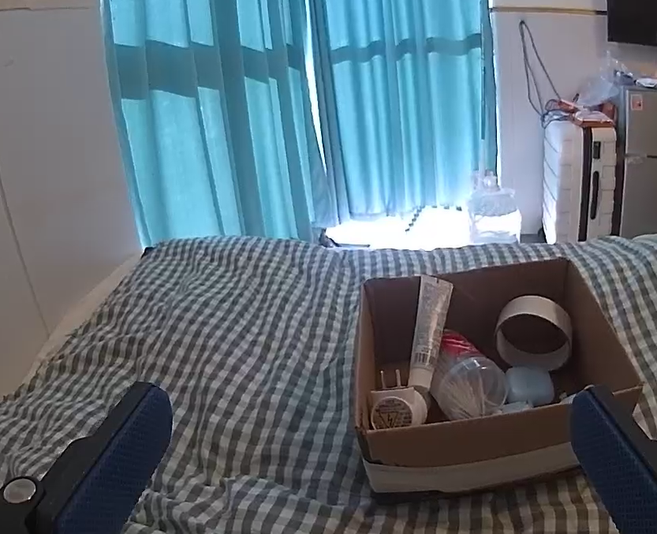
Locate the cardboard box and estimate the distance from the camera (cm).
(467, 443), 32 cm
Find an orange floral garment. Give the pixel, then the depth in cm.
not found
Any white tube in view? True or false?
true
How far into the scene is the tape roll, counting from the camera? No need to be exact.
49 cm
